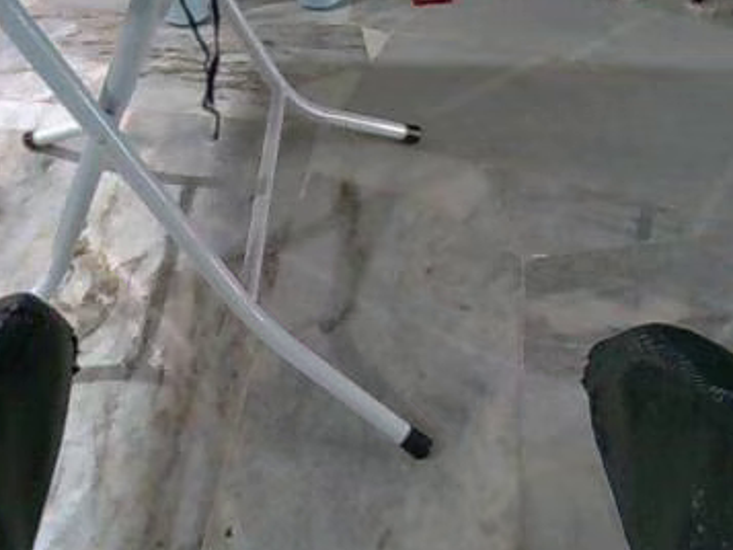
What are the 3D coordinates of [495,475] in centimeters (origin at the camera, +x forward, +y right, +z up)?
(86.8, 13.1, -20.7)

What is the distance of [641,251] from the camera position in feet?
3.60

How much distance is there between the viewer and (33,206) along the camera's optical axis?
1135mm

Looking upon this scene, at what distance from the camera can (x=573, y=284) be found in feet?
3.46

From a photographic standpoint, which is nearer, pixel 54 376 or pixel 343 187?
pixel 54 376

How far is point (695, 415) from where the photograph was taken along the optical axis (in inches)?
3.27

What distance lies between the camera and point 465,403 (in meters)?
0.93

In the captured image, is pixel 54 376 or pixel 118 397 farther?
pixel 118 397

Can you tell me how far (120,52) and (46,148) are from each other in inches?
24.34

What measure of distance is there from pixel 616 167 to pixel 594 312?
282 millimetres

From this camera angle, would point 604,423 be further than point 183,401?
No

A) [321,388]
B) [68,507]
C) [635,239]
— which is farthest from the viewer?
[635,239]

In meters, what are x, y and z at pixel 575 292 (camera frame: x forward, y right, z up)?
(1.046, 0.250, -0.024)

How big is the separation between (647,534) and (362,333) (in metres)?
0.90

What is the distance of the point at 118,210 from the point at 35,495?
1.10m

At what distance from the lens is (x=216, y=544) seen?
0.80 m

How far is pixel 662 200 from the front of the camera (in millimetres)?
1167

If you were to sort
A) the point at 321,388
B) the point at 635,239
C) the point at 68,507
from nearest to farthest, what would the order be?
the point at 68,507, the point at 321,388, the point at 635,239

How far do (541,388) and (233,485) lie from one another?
354mm

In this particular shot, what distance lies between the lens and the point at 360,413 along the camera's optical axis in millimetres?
859

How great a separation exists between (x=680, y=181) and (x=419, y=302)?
16.72 inches

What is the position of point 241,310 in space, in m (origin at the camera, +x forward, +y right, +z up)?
(0.829, -0.126, -0.037)

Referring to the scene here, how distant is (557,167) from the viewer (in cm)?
121.1
